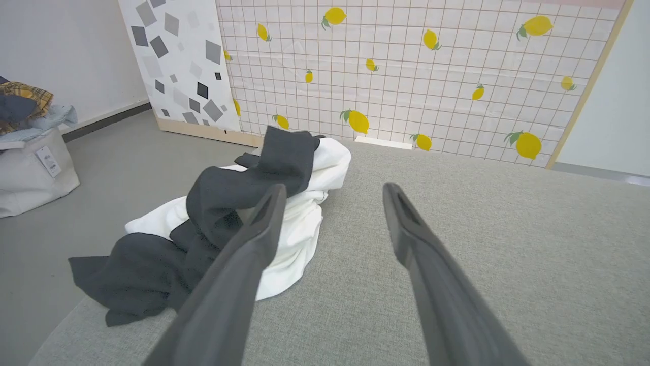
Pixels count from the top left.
- Does the spot at pixel (530, 240) lie farther from the camera than the spot at pixel (462, 23)? (Y/N)
- N.
- Kindly provide the distance between the spot at pixel (358, 126) and the spot at pixel (530, 240). Answer in a sentence.
- That's roughly 79 centimetres.
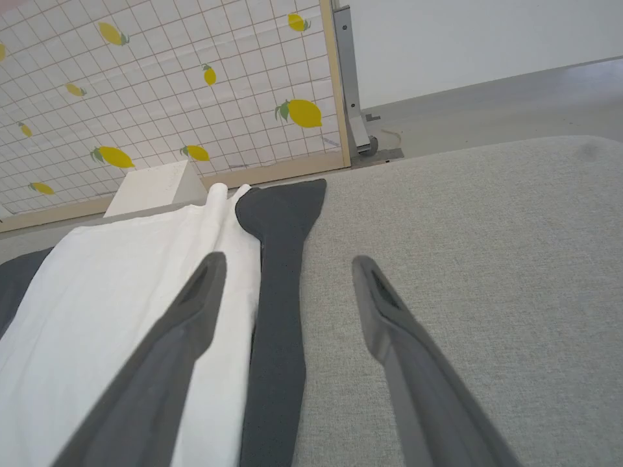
- Does the spot at pixel (433, 96) lie farther from the camera than the spot at pixel (165, 352)? (Y/N)
- Y.
- Kindly provide the distance between the spot at pixel (18, 93) and the spot at pixel (291, 28). Answer in a sentence.
- That's roughly 74 centimetres.
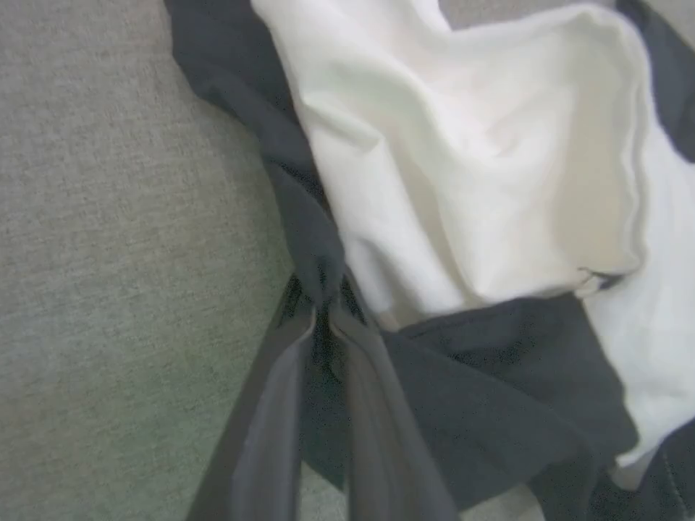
- Kindly provide the distance between the spot at pixel (106, 216) and the spot at pixel (61, 110). Answer in a sentence.
- That's roughly 4 centimetres.
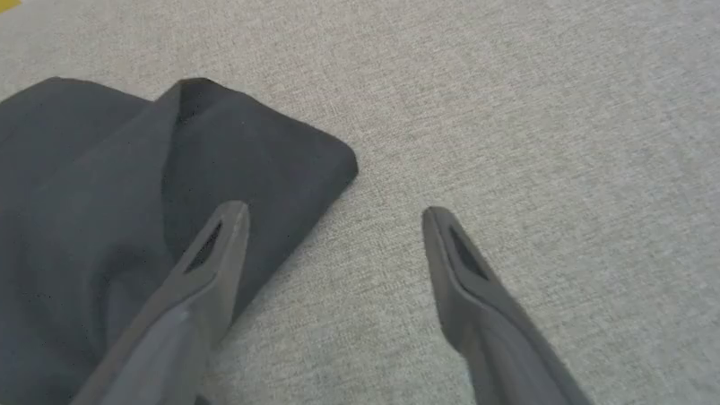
- Kindly provide the distance between the spot at pixel (235, 230) and the spot at pixel (259, 87). Answer in a sentence.
- That's roughly 11 centimetres.
